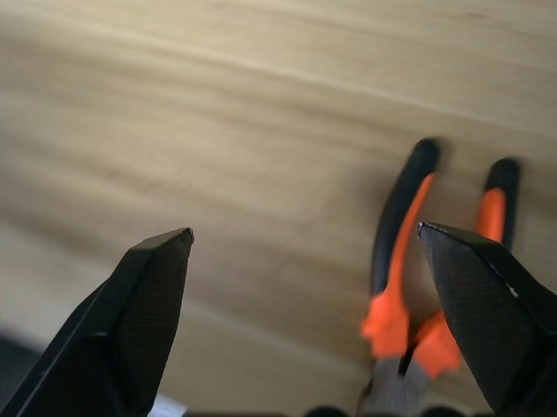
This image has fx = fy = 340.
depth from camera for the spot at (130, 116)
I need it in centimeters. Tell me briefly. Depth: 20.4 cm.
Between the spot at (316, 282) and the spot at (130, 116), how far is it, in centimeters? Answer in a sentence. My estimate is 14.4 cm.
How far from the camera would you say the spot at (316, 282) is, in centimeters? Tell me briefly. Around 17.5 cm.
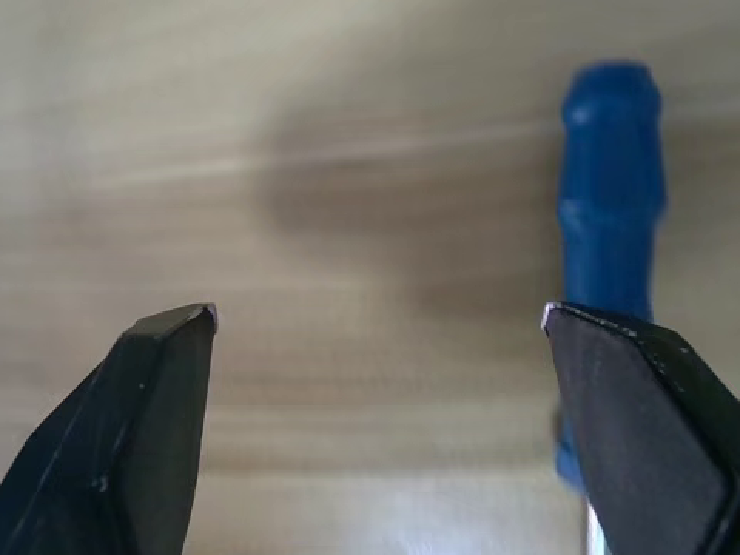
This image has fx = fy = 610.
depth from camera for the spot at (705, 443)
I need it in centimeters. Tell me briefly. Depth: 6.7 cm.
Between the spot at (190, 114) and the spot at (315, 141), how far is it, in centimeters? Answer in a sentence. My estimate is 3.7 cm.
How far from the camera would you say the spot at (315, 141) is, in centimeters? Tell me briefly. Around 15.5 cm.
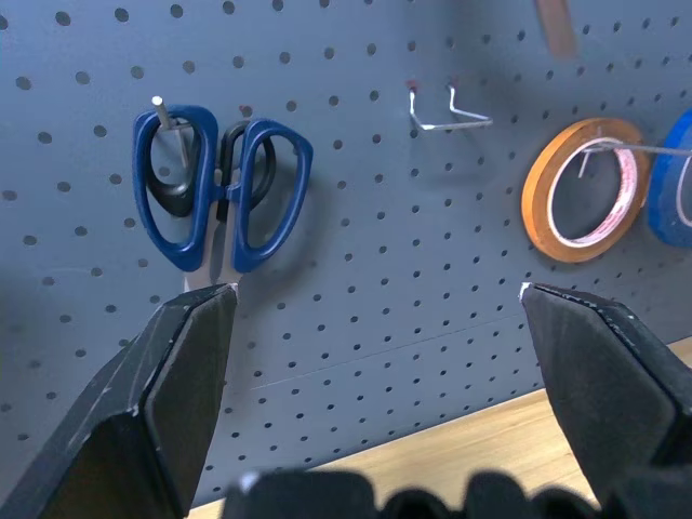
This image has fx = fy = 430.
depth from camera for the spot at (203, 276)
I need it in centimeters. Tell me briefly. Depth: 21.7 cm.
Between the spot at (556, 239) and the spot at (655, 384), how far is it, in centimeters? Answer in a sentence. My estimate is 26.8 cm.
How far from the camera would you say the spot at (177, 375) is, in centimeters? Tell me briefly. Around 7.1 cm.
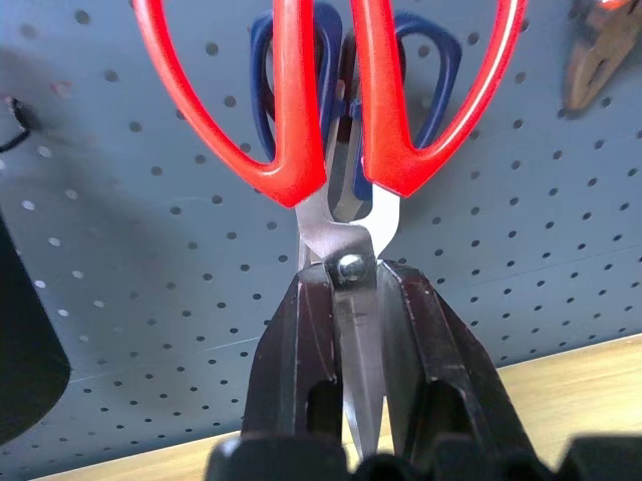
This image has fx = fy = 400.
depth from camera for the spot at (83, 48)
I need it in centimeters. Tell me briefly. Depth: 17.4 cm.
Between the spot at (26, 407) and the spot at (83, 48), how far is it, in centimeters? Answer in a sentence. My estimate is 16.4 cm.
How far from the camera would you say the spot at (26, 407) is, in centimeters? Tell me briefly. Around 17.7 cm.
